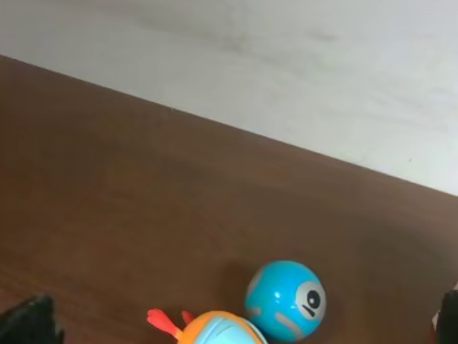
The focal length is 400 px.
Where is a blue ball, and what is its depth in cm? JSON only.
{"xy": [285, 293], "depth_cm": 27.2}
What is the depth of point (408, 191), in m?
0.581
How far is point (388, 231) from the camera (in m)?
0.471
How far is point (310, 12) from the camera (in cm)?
55.0
